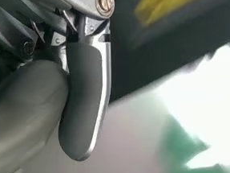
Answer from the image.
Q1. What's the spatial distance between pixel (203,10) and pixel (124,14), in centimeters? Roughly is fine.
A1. The straight-line distance between pixel (203,10) and pixel (124,14) is 7 cm.

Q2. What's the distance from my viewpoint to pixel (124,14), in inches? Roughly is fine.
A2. Relative to the camera, pixel (124,14) sits at a depth of 13 in.

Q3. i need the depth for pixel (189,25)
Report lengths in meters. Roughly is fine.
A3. Along the camera's viewing axis, pixel (189,25) is 0.33 m out.

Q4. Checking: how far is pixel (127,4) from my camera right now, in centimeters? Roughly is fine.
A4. The estimated depth of pixel (127,4) from the camera is 33 cm.

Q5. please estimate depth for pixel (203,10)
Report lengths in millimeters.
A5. The depth of pixel (203,10) is 318 mm.

